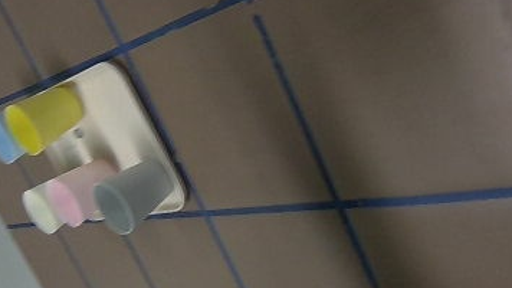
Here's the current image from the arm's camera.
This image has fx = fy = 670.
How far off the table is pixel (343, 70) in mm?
0 mm
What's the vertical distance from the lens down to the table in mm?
460 mm
